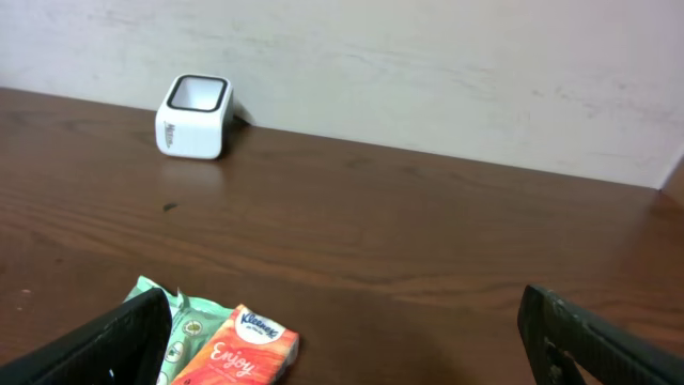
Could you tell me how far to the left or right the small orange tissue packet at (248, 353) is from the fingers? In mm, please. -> Left by 57 mm.
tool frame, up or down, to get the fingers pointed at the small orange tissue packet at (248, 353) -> Down.
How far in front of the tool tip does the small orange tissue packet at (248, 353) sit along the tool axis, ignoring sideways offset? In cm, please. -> 8.1 cm.
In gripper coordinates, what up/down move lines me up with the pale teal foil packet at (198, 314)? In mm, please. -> Down by 106 mm.
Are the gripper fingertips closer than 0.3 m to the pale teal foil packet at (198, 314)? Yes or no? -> Yes.
